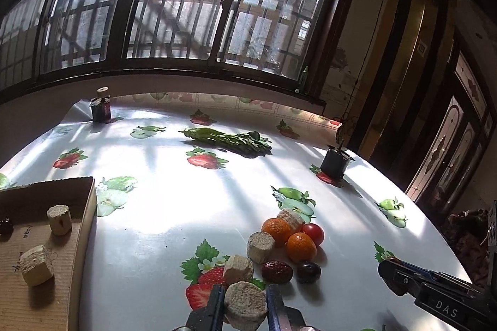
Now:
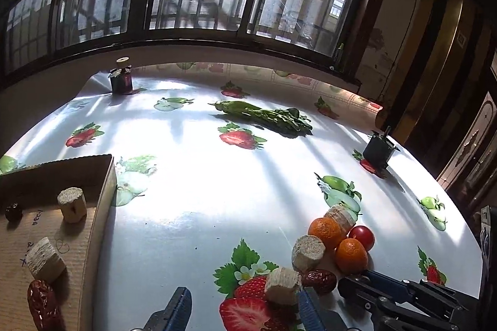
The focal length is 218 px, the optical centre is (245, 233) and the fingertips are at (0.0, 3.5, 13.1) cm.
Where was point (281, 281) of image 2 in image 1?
[234, 264]
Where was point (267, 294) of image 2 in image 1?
[225, 279]
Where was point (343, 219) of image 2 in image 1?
[292, 218]
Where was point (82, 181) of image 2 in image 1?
[68, 200]
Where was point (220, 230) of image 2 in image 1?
[186, 232]
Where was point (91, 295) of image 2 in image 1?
[78, 292]
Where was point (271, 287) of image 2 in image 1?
[227, 271]
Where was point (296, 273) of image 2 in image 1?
[248, 260]
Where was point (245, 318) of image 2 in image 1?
[207, 299]
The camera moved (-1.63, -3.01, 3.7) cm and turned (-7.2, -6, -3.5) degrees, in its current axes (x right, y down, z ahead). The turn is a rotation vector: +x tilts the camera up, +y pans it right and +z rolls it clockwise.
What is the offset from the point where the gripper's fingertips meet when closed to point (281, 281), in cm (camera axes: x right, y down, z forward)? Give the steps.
Match in image 1: (234, 264)
Lens distortion: small
Without the rotation = (234, 264) rotated by (7.2, 6, 3.5) degrees = (256, 236)
Disparity in y = 236 - 281 = -45 px
Pixels from centre = 236 - 233 = 3 px
Depth = (focal length * move down - pixels from centre * move ahead) / disparity = (218 * (-3.01) - 3 * 3.7) / (-45) = (-656.18 - 11.1) / (-45) = -667.28 / (-45) = 14.8 cm
Right of the camera = (x - centre x) * depth / focal length = (281 - 245) * 14.8 / 218 = 2.4 cm
Down from the camera = (y - centre y) * depth / focal length = (281 - 233) * 14.8 / 218 = 3.3 cm
From the fingertips = (right, down, depth) - fingertips = (2.4, 3.3, 14.8) - (0.0, 3.5, 13.1) = (2.4, -0.2, 1.7) cm
Would closing now pinch that exact spot? no
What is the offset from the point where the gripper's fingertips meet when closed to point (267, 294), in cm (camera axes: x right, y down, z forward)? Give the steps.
Match in image 1: (225, 279)
Lens distortion: small
Without the rotation = (225, 279) rotated by (7.2, 6, 3.5) degrees = (246, 250)
Disparity in y = 250 - 294 = -44 px
Pixels from centre = 250 - 233 = 17 px
Depth = (focal length * move down - pixels from centre * move ahead) / disparity = (218 * (-3.01) - 17 * 3.7) / (-44) = (-656.18 - 62.9) / (-44) = -719.08 / (-44) = 16.3 cm
Right of the camera = (x - centre x) * depth / focal length = (267 - 245) * 16.3 / 218 = 1.6 cm
Down from the camera = (y - centre y) * depth / focal length = (294 - 233) * 16.3 / 218 = 4.6 cm
From the fingertips = (right, down, depth) - fingertips = (1.6, 4.6, 16.3) - (0.0, 3.5, 13.1) = (1.6, 1.1, 3.2) cm
Would closing now pinch that exact spot? no
